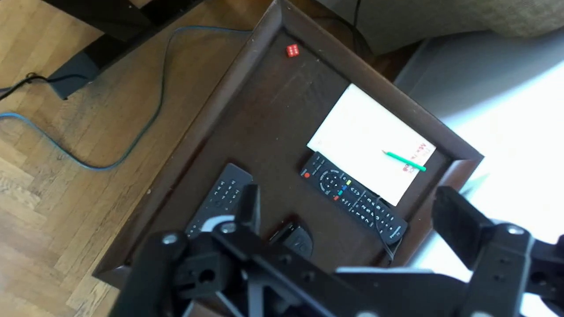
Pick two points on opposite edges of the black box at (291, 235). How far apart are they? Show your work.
Real span: about 6.0 cm
Endpoints: (278, 230), (312, 244)
Span in the image = sqrt((312 - 278)^2 + (244 - 230)^2) = 37 px
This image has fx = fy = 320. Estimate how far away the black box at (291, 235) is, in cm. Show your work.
Depth = focal length * real span / span in the image = 320 * 6.0 / 37 = 51.9 cm
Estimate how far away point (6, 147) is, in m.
1.073
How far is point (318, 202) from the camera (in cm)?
55.0
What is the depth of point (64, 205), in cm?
113.8
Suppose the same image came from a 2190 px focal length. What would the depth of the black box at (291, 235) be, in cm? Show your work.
Depth = focal length * real span / span in the image = 2190 * 6.0 / 37 = 355.1 cm
